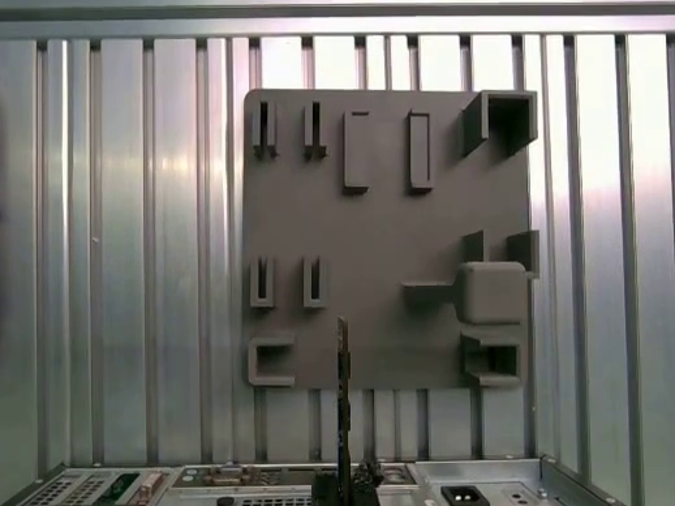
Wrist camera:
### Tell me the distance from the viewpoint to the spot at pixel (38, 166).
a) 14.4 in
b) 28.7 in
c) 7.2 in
a

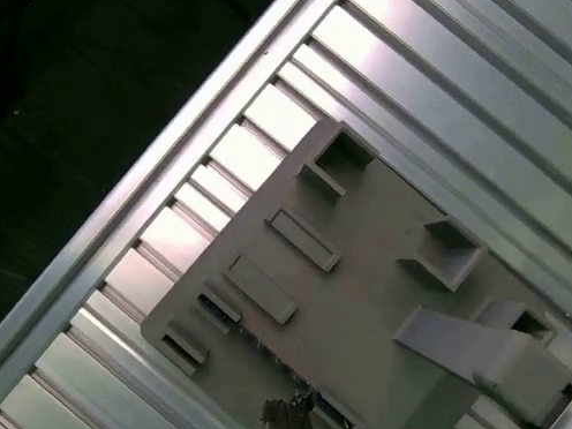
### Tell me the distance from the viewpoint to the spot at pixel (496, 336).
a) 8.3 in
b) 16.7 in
a

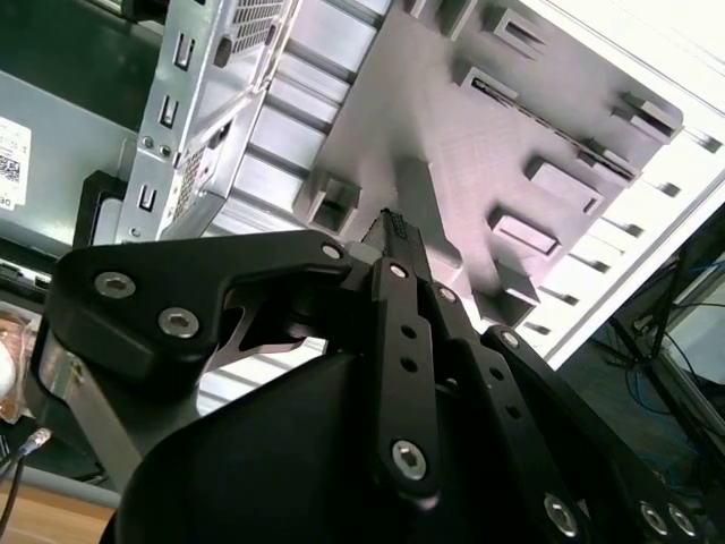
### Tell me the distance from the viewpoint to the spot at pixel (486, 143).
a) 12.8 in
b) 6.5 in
a

